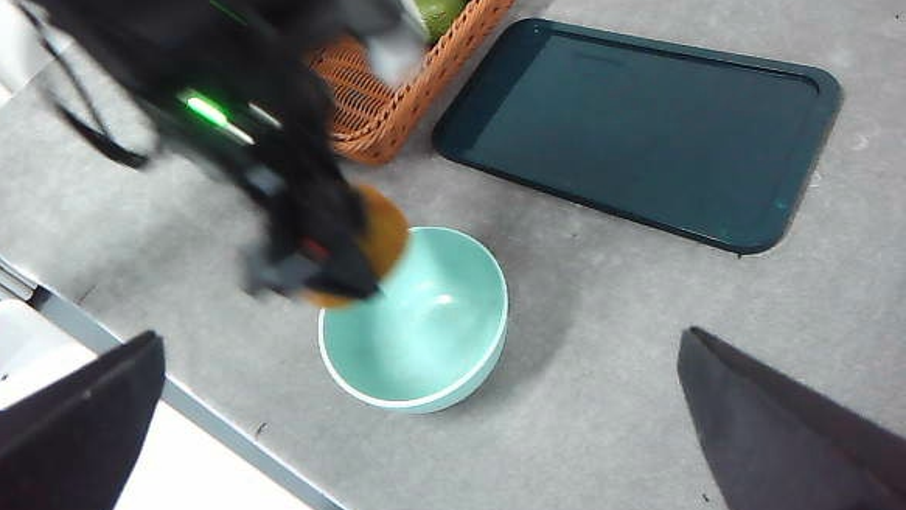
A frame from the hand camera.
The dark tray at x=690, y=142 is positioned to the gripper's right.
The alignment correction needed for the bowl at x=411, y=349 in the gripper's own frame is 7 mm to the left and 199 mm down.
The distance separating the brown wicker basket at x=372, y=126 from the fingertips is 404 mm.
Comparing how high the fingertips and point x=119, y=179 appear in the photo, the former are lower.
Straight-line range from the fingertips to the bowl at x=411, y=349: 351 mm.
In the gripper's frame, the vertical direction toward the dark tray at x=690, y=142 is down.
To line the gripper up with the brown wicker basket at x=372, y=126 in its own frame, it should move 37 mm to the left and 77 mm down.
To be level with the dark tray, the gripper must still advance 372 mm.
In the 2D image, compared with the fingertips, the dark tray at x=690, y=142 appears higher.
